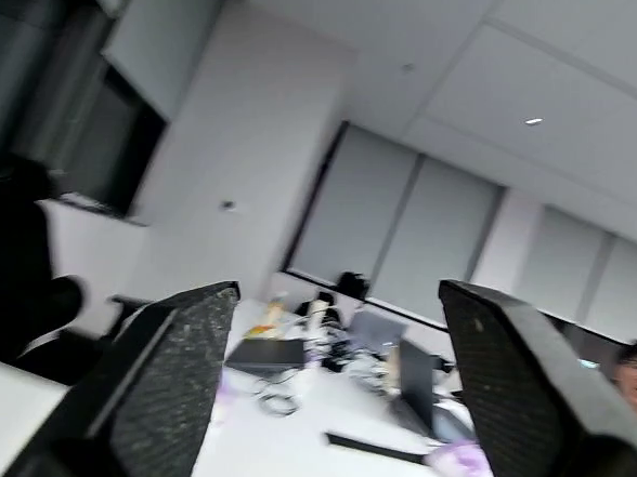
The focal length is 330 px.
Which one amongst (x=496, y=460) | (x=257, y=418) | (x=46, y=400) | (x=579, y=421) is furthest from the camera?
(x=257, y=418)

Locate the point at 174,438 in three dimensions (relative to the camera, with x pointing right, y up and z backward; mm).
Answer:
(-29, -41, -65)

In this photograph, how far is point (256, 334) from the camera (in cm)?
115.7

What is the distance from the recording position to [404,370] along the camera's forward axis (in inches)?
41.82

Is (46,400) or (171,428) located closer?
(171,428)

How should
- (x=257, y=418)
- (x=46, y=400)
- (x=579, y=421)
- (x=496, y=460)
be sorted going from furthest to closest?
(x=257, y=418)
(x=46, y=400)
(x=496, y=460)
(x=579, y=421)

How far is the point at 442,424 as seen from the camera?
952 millimetres

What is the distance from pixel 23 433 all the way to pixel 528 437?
57.6cm

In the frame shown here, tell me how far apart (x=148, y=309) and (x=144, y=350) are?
14 mm

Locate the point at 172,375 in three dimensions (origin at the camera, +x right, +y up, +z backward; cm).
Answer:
(-2.9, -2.7, -6.5)

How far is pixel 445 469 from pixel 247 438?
43.7cm

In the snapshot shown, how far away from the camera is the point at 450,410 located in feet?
3.728

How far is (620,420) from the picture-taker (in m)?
0.044

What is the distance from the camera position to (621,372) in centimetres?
100.9

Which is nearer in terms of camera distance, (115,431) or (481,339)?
(115,431)

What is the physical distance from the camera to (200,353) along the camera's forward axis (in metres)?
0.077

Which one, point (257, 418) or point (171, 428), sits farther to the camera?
point (257, 418)

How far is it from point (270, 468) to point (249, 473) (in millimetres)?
41

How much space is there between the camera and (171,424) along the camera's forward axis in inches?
2.51

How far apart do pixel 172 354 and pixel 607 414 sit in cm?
7.5

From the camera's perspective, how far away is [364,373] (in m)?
1.258

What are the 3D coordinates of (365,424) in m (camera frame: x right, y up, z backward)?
(0.120, -0.473, -0.793)

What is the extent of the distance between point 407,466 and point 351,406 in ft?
0.817
